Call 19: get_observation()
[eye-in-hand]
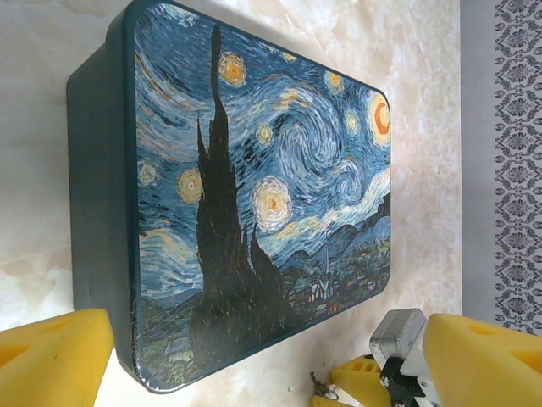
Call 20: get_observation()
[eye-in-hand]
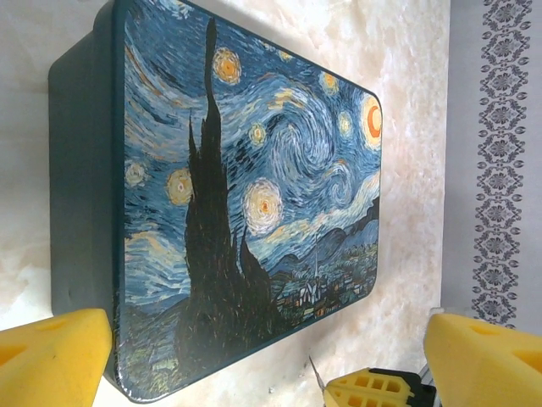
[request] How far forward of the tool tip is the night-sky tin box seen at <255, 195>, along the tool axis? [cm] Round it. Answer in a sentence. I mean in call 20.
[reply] The along-axis distance from the fingertips to the night-sky tin box seen at <255, 195> works out to 5 cm.
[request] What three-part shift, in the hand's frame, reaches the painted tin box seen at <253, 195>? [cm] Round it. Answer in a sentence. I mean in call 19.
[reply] The fingertips will meet the painted tin box seen at <253, 195> after a gripper-frame move of 1 cm left, 2 cm up and 5 cm forward.
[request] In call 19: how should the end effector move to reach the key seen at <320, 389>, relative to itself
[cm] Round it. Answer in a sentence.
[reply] The TCP reaches the key seen at <320, 389> after a tool-frame translation of 5 cm right, 20 cm down and 12 cm forward.
